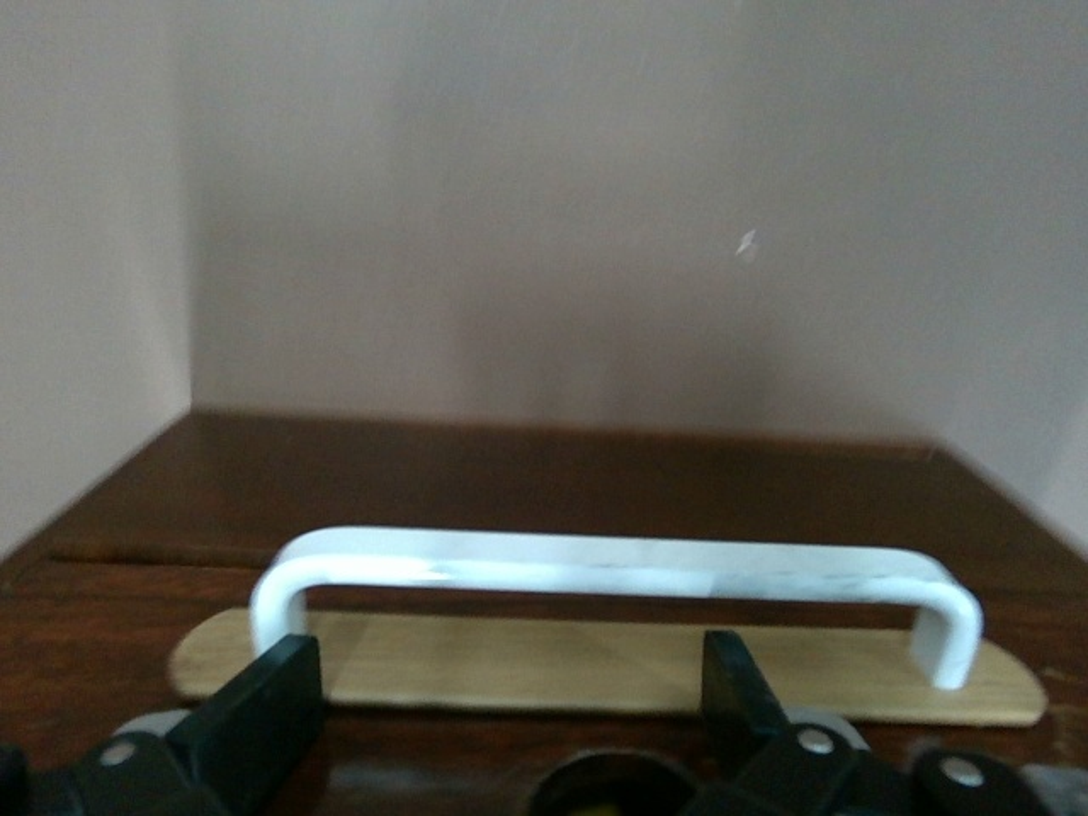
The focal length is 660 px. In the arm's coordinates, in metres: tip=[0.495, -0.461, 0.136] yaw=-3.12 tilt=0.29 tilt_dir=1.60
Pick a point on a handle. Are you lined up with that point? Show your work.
Handle: at (361, 556)
Going straight down, the gripper lands at: (508, 664)
Offset right in the image ≈ -0.030 m
Offset up in the image ≈ 0.038 m
Image right, in the arm's axes = (cos(yaw), sin(yaw)) = (cos(-3.12), sin(-3.12)) = (-1.000, -0.022)
Image up, in the arm's axes = (-sin(yaw), cos(yaw)) = (0.022, -1.000)
Move = offset right × image right + offset up × image up = -0.030 × (-1.000, -0.022) + 0.038 × (0.022, -1.000) = (0.031, -0.037) m
Goal = tip + move = (0.495, -0.461) + (0.031, -0.037) = (0.526, -0.498) m
Length of the move = √(0.031² + (-0.037)²) = 0.048 m
Lined up (within 0.02 m)? 0.048 ≥ 0.02, so no
